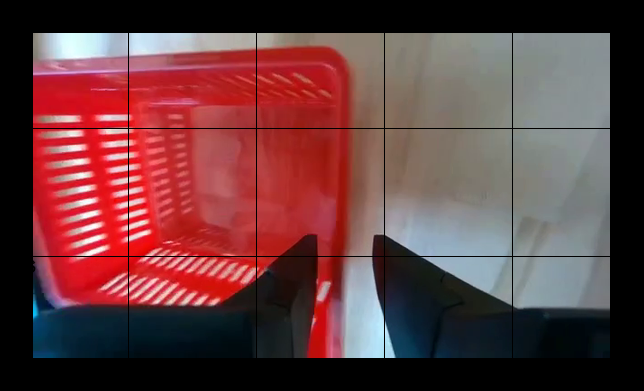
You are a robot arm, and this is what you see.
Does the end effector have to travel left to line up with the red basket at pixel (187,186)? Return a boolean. True
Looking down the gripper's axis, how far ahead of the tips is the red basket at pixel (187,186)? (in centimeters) 6.7
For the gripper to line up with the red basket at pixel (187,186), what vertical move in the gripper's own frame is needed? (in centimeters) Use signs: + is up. +0.3
